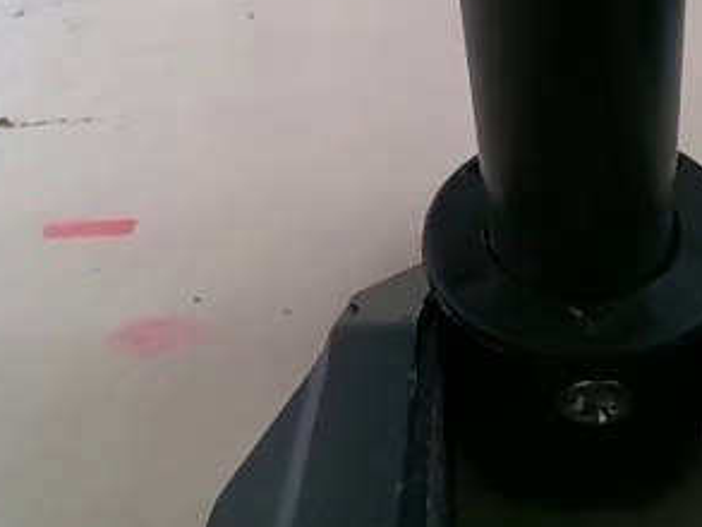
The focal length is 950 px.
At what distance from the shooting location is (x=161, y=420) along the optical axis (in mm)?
107

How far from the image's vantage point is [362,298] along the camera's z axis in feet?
0.275

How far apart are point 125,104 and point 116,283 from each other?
3.6 centimetres

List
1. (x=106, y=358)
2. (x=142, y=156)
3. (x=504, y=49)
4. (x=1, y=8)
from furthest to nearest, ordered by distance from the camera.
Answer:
(x=1, y=8) → (x=142, y=156) → (x=106, y=358) → (x=504, y=49)

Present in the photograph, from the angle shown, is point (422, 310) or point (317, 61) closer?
point (422, 310)

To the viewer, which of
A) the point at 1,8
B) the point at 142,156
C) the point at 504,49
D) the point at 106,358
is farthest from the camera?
the point at 1,8

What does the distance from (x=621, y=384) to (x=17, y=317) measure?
7.6cm

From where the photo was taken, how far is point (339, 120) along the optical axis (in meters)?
0.137

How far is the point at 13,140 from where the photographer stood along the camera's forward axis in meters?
0.142

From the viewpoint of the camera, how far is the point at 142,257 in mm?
123

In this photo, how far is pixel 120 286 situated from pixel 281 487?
0.197 feet

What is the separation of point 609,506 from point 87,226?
76 mm

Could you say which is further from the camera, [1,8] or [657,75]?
[1,8]

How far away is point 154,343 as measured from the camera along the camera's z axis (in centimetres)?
11.4

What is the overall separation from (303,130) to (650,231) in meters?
0.072

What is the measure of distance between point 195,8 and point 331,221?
6.0cm

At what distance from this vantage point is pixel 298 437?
0.069 meters

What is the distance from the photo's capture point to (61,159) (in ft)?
0.453

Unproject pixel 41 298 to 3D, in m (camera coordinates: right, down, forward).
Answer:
(-0.037, 0.004, 0.121)

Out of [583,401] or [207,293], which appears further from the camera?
[207,293]

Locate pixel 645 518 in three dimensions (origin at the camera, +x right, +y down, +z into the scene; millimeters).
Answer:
(29, 25, 91)

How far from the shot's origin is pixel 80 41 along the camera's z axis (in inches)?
6.22

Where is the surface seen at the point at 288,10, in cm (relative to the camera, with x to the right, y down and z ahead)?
(-1.0, -4.3, 15.9)
